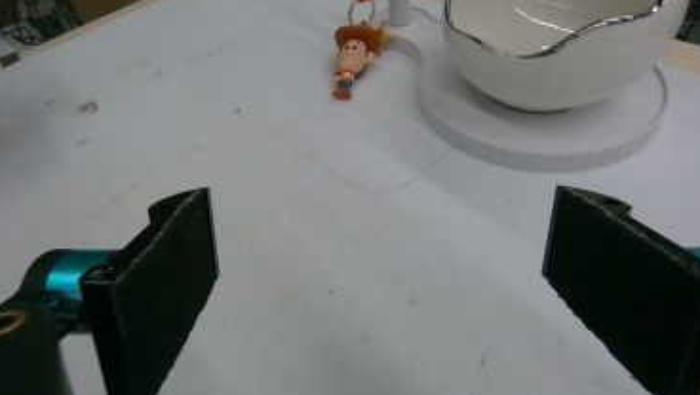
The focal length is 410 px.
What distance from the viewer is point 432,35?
36.7 cm

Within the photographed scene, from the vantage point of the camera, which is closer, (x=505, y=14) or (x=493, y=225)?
(x=493, y=225)

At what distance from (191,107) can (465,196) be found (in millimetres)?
244

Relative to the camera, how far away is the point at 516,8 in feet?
0.988

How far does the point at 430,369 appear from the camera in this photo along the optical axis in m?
0.192

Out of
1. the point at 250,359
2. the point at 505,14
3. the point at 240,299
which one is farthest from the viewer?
the point at 505,14

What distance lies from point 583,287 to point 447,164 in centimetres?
19.1

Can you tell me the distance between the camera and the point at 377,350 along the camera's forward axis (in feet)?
0.656

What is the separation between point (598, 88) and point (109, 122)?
37.2 cm

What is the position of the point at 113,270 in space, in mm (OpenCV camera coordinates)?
(-39, 12, 66)

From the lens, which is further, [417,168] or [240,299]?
[417,168]

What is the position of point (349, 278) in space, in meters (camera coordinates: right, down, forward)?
(-0.001, 0.044, 0.228)

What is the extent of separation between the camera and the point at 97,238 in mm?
265

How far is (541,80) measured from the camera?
0.236 m

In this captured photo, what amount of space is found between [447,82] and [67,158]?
0.311 m

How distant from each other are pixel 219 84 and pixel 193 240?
31.7 cm

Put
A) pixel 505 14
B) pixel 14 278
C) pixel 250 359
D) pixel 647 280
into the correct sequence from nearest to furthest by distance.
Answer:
pixel 647 280, pixel 250 359, pixel 14 278, pixel 505 14

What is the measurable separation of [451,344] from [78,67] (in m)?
0.465

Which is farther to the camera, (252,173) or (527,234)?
(252,173)

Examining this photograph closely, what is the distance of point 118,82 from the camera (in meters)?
0.399

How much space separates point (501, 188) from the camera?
259 millimetres

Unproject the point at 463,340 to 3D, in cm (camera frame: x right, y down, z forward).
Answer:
(5.4, 6.9, 19.9)

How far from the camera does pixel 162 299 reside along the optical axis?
76 mm
